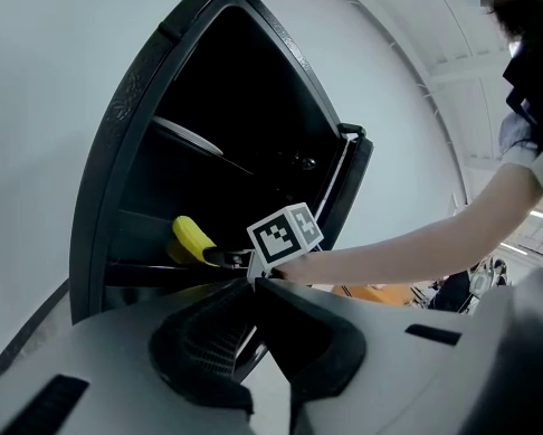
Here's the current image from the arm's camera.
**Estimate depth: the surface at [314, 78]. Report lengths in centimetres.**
20.1 centimetres

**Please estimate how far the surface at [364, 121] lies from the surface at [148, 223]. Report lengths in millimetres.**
1481 millimetres

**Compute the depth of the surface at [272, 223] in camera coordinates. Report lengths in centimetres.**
22.3 centimetres

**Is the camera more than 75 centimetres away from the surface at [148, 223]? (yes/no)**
No

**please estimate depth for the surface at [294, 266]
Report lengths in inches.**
9.6 inches

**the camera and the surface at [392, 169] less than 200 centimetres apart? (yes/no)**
Yes

